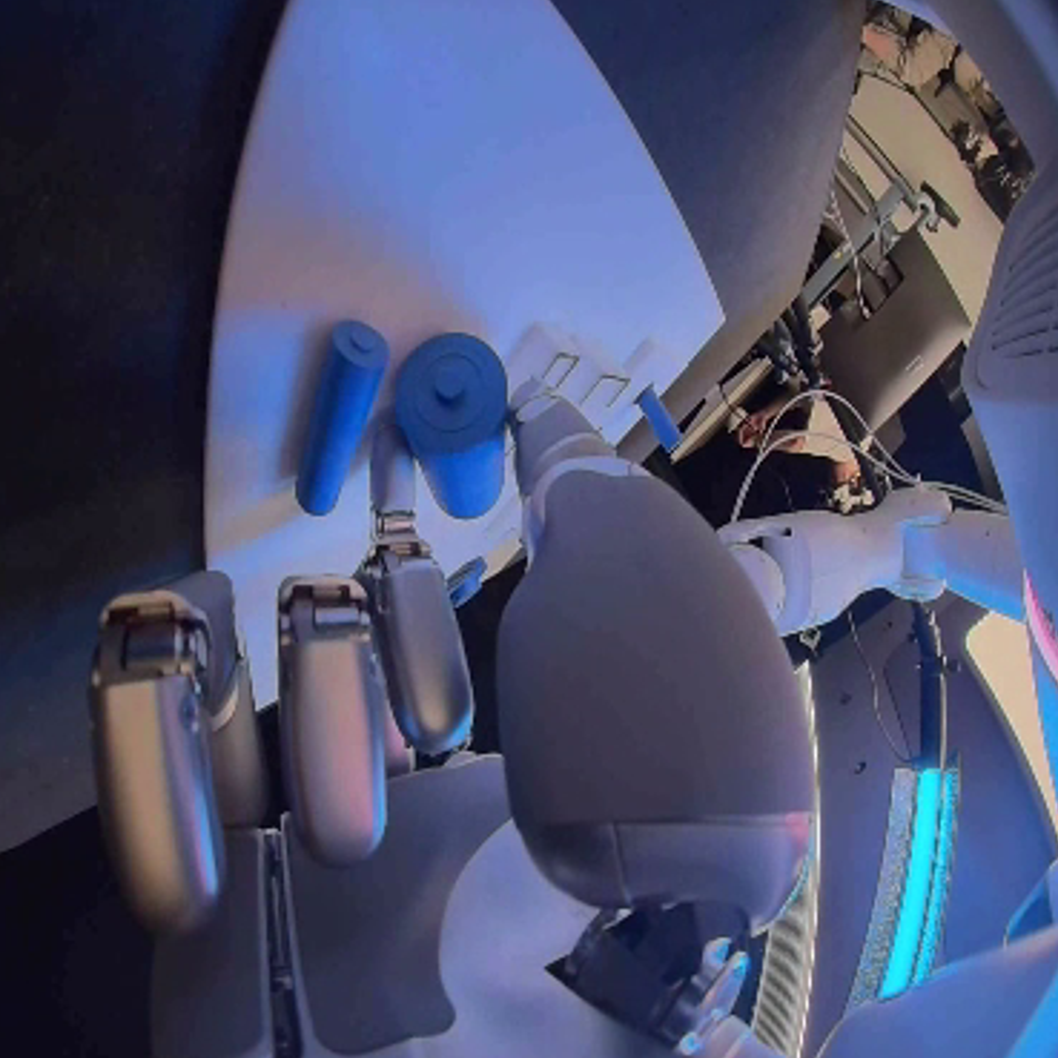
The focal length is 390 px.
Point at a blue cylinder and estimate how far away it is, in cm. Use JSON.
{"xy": [356, 359], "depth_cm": 7.9}
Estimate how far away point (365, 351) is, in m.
0.081
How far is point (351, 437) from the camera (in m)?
0.093
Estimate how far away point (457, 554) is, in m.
0.327
